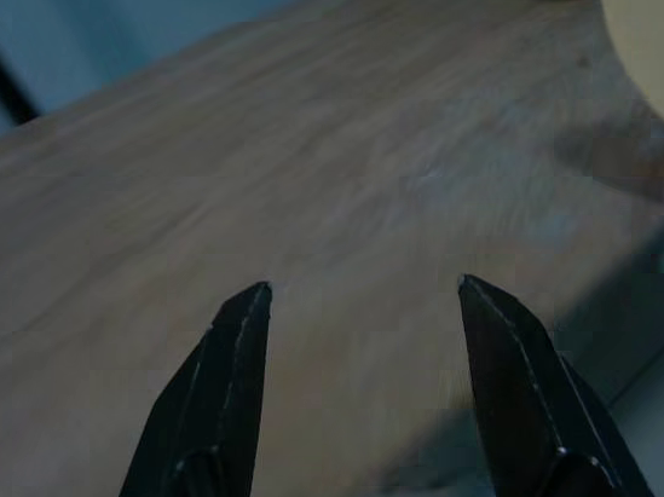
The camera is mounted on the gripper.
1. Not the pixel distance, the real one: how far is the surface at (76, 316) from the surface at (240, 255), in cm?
Around 9.0 cm, point to point.
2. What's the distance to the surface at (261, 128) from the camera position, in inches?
14.7 in from the camera.
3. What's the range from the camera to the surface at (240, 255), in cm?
It's roughly 25.4 cm from the lens.
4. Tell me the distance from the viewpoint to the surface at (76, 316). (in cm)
About 25.3 cm from the camera.
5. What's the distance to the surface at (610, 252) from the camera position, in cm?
19.0 cm from the camera.
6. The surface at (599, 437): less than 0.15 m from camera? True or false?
True.
